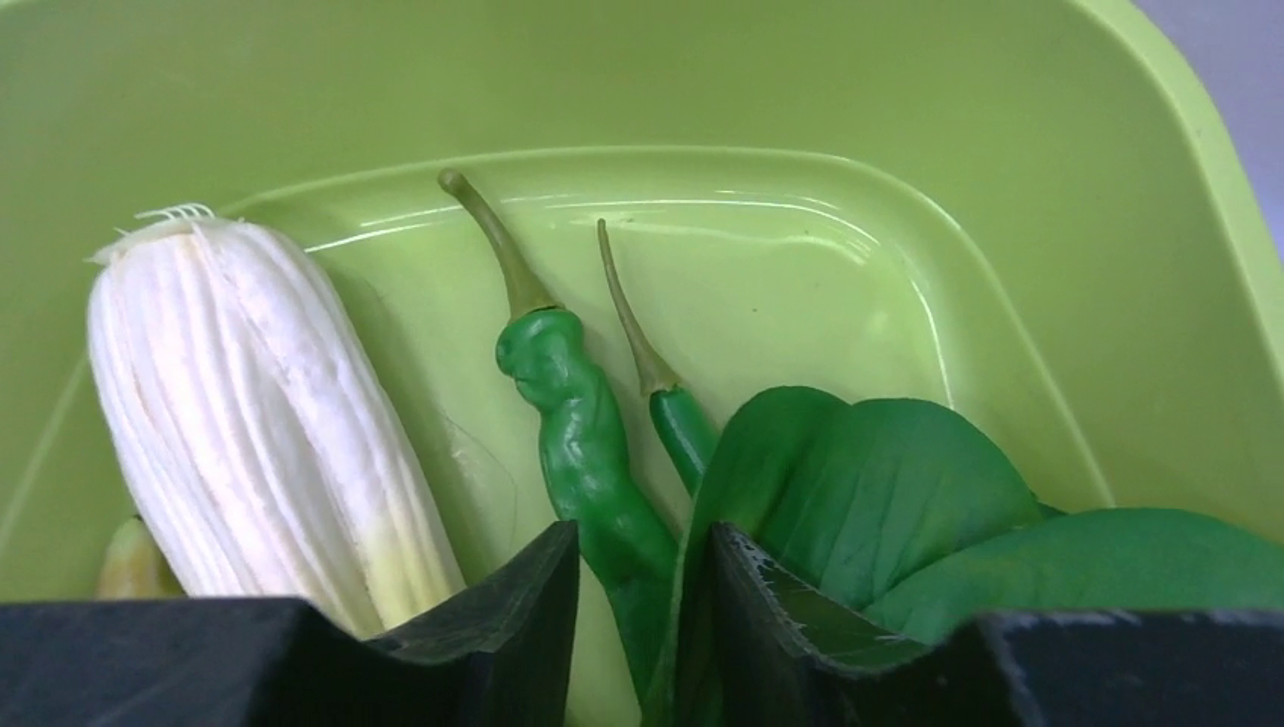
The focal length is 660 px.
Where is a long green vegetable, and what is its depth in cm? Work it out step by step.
Location: (541, 356)
Edge pixels: (539, 435), (616, 403)
Size in pixels = √((616 - 539)² + (435 - 403)²) = 83 px
True size ≈ 2.1 cm
Distance = focal length × true size / size in pixels = 660 × 2.1 / 83 = 16.7 cm
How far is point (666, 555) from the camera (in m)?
0.156
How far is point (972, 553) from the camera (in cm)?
13.0
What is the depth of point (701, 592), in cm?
13.9
